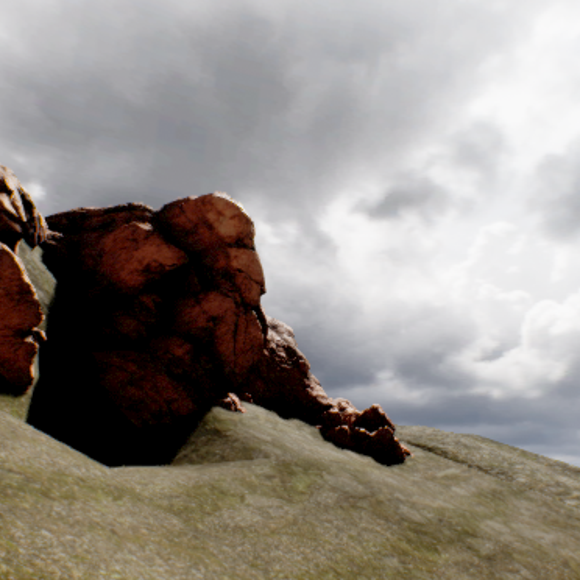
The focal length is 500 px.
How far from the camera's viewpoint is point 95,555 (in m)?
5.76

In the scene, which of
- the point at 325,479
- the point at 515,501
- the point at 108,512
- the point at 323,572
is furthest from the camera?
the point at 515,501

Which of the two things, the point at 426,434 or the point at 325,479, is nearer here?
the point at 325,479

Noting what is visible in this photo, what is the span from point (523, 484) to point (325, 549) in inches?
1184

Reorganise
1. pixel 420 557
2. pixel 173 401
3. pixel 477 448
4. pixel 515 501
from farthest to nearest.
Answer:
pixel 477 448, pixel 515 501, pixel 173 401, pixel 420 557

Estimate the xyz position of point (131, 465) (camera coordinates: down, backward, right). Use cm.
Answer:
(412, -1165, -365)

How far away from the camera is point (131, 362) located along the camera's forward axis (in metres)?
14.9

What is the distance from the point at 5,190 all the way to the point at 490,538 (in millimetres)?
14007

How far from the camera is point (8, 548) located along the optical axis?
5.04 metres

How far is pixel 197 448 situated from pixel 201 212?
990 centimetres

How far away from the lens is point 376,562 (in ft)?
30.4

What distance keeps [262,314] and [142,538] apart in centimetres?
1412

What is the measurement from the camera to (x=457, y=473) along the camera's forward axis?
17.1m

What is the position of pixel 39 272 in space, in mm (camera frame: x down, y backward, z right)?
(-457, -14641, -7124)

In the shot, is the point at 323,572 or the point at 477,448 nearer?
the point at 323,572

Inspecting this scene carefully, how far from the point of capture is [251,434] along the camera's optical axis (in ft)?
46.9

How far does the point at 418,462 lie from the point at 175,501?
10.8m

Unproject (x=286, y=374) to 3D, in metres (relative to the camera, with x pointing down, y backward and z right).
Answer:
(3.60, -20.61, -0.11)

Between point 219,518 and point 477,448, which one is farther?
point 477,448

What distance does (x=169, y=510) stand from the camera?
28.3 ft

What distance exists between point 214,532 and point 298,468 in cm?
448

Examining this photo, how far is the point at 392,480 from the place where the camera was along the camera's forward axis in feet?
46.0

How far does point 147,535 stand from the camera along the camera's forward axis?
7068mm
